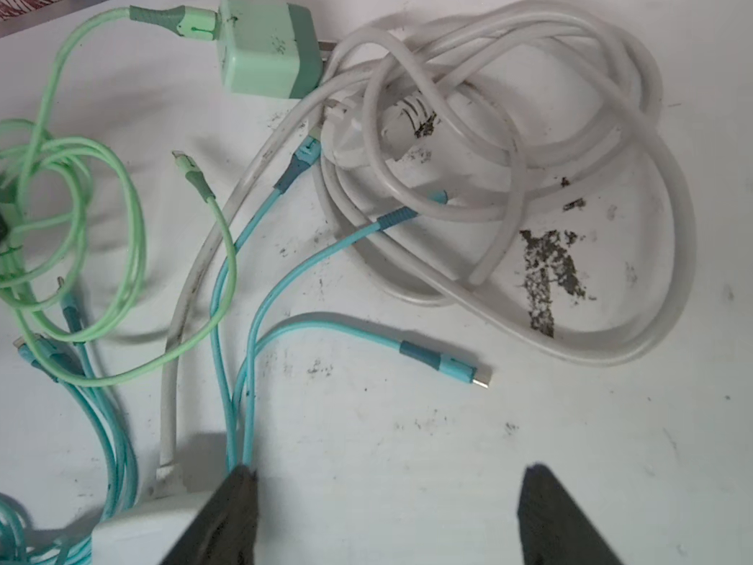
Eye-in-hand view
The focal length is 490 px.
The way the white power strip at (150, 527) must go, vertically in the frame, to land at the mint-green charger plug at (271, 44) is up.
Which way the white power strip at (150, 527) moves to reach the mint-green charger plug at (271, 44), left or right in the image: right.
